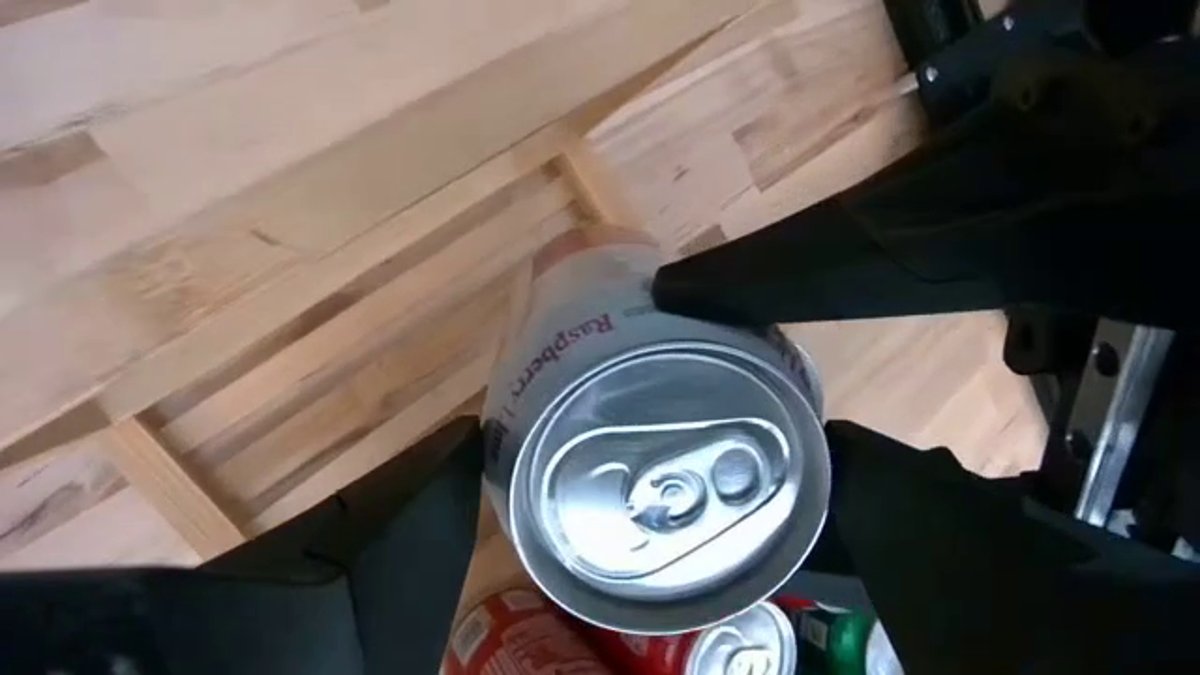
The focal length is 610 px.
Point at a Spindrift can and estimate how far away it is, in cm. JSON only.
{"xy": [660, 452], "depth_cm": 9.9}
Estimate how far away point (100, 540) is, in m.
0.239
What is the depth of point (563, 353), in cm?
10.0
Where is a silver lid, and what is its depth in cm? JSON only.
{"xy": [747, 645], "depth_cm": 22.7}
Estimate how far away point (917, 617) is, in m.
0.079
